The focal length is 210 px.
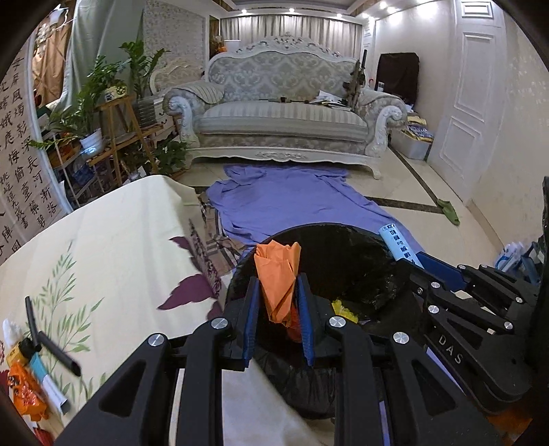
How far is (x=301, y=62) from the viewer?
151.6 cm

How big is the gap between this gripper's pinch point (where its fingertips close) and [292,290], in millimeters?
19

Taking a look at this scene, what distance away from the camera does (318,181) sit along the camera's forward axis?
1460 millimetres

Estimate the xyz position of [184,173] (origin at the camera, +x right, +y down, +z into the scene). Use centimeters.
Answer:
(-74.7, -46.3, 153.2)

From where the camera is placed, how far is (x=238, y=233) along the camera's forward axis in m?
1.066

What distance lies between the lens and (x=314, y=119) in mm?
1298

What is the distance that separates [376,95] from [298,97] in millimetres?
752

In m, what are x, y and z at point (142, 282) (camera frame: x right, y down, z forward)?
(-0.126, 0.049, 0.164)

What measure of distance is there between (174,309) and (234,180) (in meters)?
1.379

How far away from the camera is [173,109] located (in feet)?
4.182

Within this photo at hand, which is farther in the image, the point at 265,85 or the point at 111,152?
the point at 265,85

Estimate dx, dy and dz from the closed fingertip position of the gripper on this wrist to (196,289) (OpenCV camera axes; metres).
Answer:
(-0.068, 0.015, 0.034)

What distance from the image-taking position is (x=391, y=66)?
225.6cm

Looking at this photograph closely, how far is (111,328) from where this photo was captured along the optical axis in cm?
12.6

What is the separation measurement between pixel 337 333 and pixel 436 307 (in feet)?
0.217

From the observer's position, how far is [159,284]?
0.539 ft

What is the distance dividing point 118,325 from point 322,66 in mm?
2224

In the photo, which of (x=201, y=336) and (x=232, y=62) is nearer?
(x=201, y=336)

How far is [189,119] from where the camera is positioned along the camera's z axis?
1328 millimetres

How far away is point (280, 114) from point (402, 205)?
1085mm

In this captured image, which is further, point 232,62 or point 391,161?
point 391,161

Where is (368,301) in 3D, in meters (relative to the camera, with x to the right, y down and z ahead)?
(0.158, 0.122, 0.327)

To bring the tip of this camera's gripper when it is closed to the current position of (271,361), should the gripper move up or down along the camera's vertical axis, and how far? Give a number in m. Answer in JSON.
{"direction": "down", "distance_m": 0.110}

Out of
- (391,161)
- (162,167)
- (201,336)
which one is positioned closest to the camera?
(201,336)

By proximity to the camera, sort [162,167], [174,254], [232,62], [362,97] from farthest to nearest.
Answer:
[232,62], [362,97], [162,167], [174,254]

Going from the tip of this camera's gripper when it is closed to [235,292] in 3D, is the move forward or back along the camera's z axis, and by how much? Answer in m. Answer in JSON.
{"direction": "forward", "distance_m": 0.110}

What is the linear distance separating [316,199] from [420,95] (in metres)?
2.452
